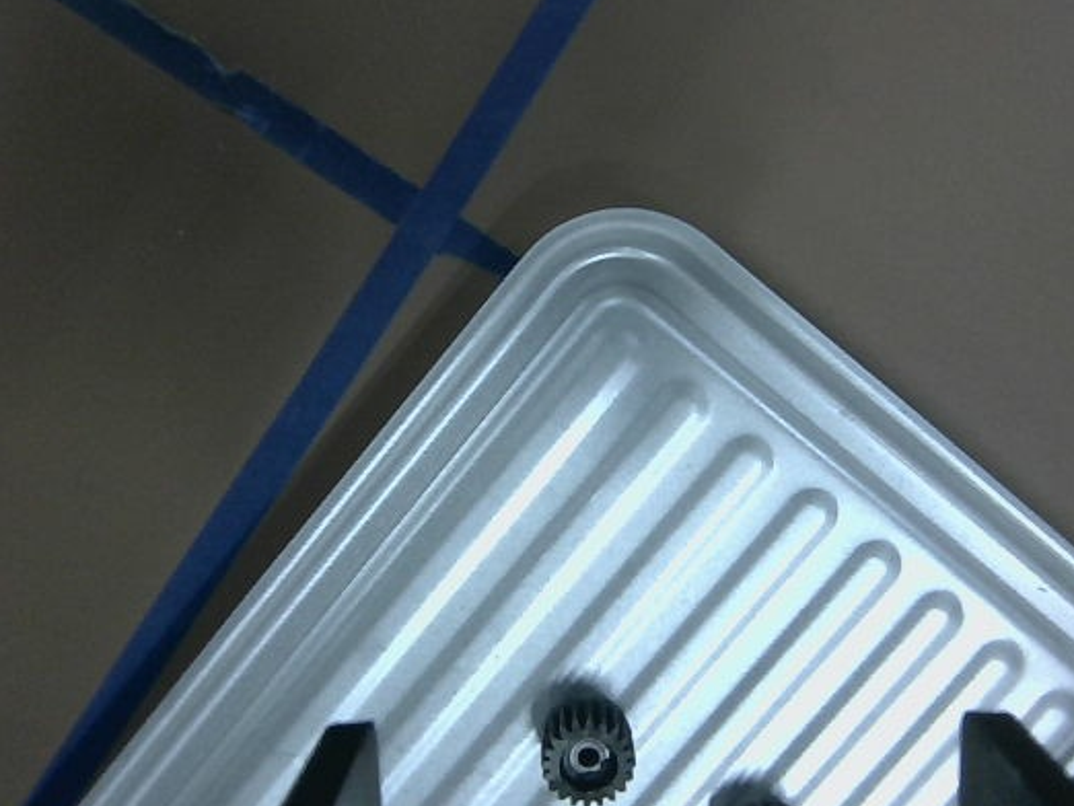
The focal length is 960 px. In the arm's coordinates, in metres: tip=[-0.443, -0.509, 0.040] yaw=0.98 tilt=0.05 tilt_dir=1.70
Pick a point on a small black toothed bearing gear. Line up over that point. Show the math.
Small black toothed bearing gear: pixel (585, 733)
Spot straight below the gripper: (633, 620)
Gap right in the image ≈ -0.012 m
Gap up in the image ≈ -0.022 m
Image right, in the arm's axes = (cos(yaw), sin(yaw)) = (cos(0.98), sin(0.98)) = (0.557, 0.830)
Image up, in the arm's axes = (-sin(yaw), cos(yaw)) = (-0.830, 0.557)
Move = gap right × image right + gap up × image up = -0.012 × (0.557, 0.830) + (-0.022) × (-0.830, 0.557) = (0.012, -0.022) m
New position = tip + move = (-0.443, -0.509) + (0.012, -0.022) = (-0.431, -0.531) m
Length of the move = √(0.012² + (-0.022)²) = 0.025 m
Lined up before moving (within 0.02 m)? 0.025 ≥ 0.02, so no
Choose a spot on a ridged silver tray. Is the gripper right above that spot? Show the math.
Ridged silver tray: pixel (645, 492)
Spot straight below the gripper: (633, 620)
Gap right in the image ≈ 0.003 m
Gap up in the image ≈ 0.031 m
Image right, in the arm's axes = (cos(yaw), sin(yaw)) = (cos(0.98), sin(0.98)) = (0.557, 0.830)
Image up, in the arm's axes = (-sin(yaw), cos(yaw)) = (-0.830, 0.557)
Move = gap right × image right + gap up × image up = 0.003 × (0.557, 0.830) + 0.031 × (-0.830, 0.557) = (-0.024, 0.020) m
New position = tip + move = (-0.443, -0.509) + (-0.024, 0.020) = (-0.467, -0.489) m
Length of the move = √((-0.024)² + 0.020²) = 0.031 m
Lined up (within 0.02 m)? 0.031 ≥ 0.02, so no
